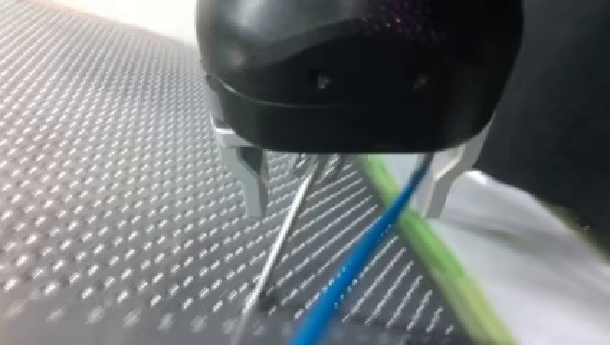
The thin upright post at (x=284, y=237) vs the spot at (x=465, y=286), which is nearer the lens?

thin upright post at (x=284, y=237)

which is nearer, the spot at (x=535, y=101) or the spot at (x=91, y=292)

spot at (x=91, y=292)

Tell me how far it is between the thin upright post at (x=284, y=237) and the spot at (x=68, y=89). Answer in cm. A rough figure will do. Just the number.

34

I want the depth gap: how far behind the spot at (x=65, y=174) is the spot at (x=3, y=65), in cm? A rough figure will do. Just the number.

12

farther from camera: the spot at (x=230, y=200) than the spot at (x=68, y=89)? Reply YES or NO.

NO

